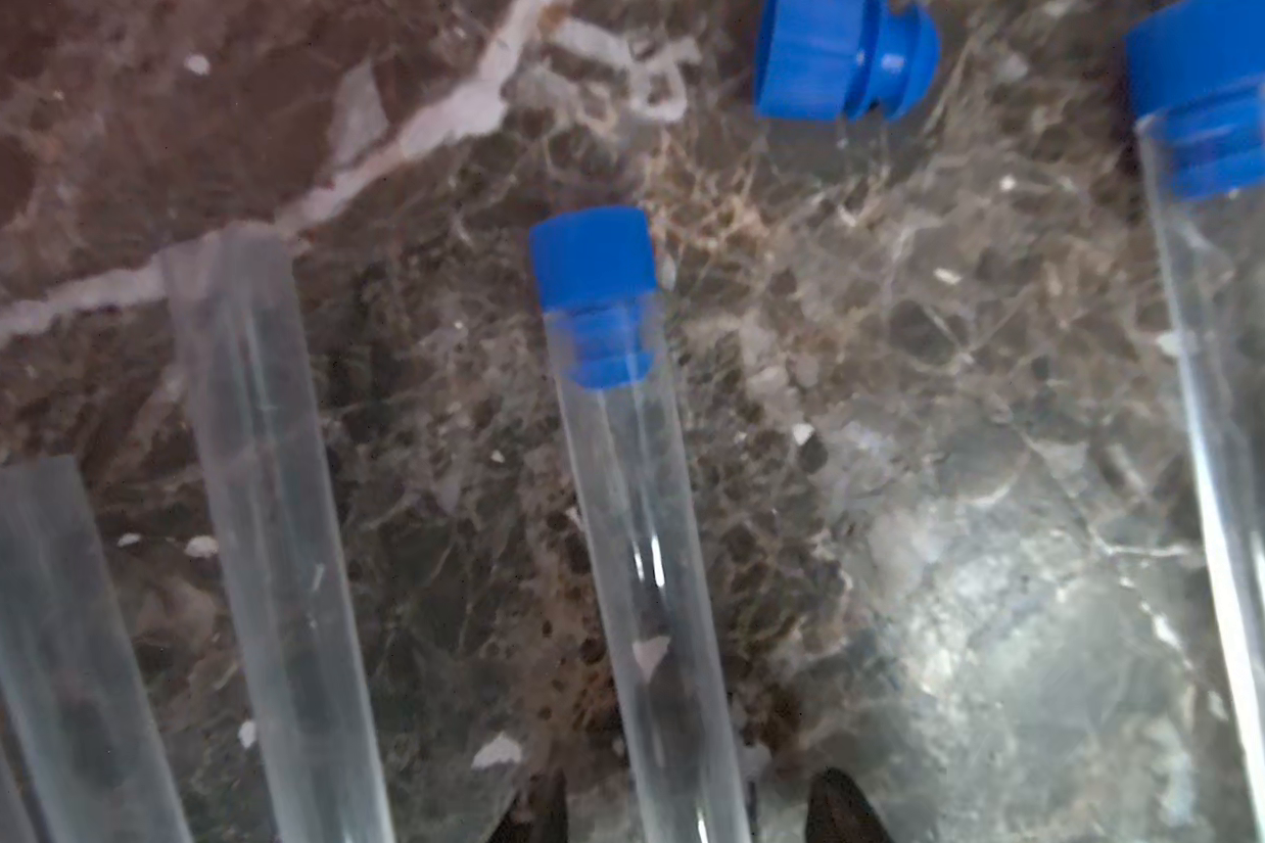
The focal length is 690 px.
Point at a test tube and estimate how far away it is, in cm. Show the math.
Position in the image: (658, 625)
Endpoints: (606, 640), (712, 621)
Apparent size = √((712 - 606)² + (640 - 621)²) = 108 px
Physical size ≈ 1.6 cm
Depth = focal length × physical size / apparent size = 690 × 1.6 / 108 = 10.2 cm
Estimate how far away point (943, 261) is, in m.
0.09
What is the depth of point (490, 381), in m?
0.10
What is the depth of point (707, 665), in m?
0.10
